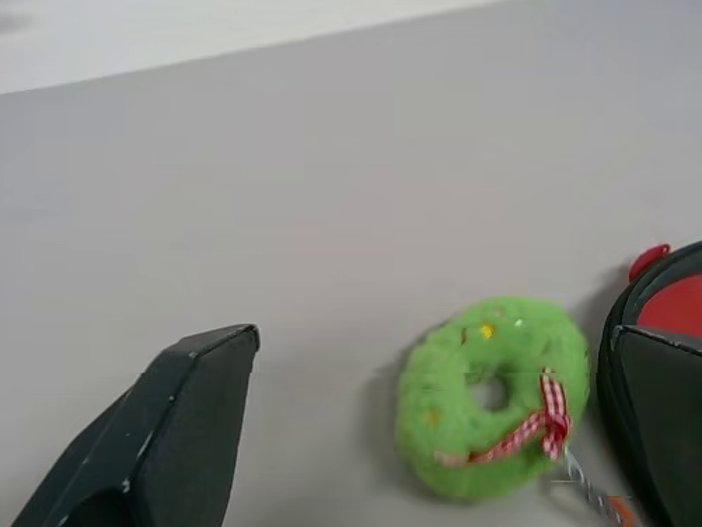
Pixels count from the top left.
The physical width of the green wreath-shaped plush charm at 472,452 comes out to 6 cm.
